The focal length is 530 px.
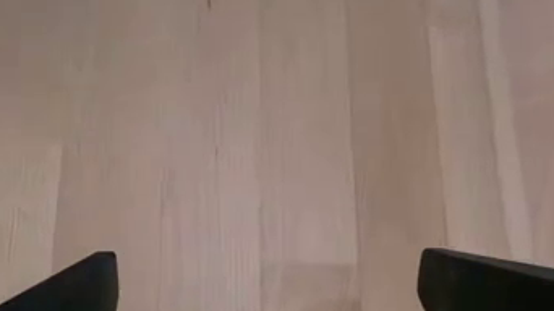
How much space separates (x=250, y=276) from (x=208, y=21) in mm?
130

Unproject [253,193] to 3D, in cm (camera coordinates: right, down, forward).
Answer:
(-1.2, 1.8, 25.0)

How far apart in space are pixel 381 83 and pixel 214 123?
92 mm

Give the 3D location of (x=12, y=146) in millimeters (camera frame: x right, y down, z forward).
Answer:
(-120, -4, 230)

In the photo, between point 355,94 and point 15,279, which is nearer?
point 15,279

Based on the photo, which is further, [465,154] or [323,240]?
[465,154]

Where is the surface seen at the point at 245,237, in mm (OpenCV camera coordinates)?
(-15, 38, 243)

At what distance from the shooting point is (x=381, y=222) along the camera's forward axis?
26.1cm

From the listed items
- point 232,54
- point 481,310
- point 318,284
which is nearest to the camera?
point 481,310

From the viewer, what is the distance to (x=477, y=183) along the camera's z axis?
0.28m

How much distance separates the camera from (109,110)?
0.807 feet

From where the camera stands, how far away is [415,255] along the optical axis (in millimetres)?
260

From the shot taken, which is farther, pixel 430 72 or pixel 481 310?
pixel 430 72

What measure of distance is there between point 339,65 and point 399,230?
0.09 metres

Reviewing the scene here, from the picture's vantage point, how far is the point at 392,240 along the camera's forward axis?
10.23 inches

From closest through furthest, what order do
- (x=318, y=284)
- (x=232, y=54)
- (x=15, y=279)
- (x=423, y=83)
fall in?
(x=15, y=279) → (x=318, y=284) → (x=232, y=54) → (x=423, y=83)

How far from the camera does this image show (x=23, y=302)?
7.7 cm

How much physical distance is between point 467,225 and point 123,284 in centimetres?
17.0

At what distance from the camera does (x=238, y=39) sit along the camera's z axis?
274 mm

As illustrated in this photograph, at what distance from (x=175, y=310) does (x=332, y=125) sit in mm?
119

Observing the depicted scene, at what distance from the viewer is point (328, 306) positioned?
242 millimetres

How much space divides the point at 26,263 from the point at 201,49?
0.433 ft

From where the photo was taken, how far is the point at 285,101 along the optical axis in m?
0.27
